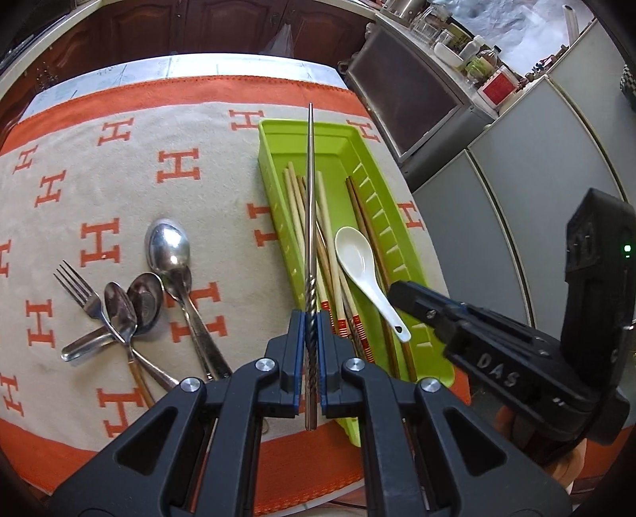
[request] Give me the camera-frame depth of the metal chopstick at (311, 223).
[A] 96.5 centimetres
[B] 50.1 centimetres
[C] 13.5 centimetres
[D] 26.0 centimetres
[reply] [C] 13.5 centimetres
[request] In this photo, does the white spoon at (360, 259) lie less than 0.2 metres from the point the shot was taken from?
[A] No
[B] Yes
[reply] [A] No
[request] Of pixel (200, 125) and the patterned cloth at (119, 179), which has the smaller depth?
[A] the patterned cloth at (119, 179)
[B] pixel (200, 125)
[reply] [A] the patterned cloth at (119, 179)
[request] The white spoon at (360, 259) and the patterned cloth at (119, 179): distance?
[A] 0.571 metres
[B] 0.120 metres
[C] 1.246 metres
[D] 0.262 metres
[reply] [D] 0.262 metres
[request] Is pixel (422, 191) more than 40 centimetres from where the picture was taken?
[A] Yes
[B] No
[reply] [A] Yes
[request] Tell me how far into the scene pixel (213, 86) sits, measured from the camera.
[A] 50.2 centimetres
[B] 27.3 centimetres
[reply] [B] 27.3 centimetres
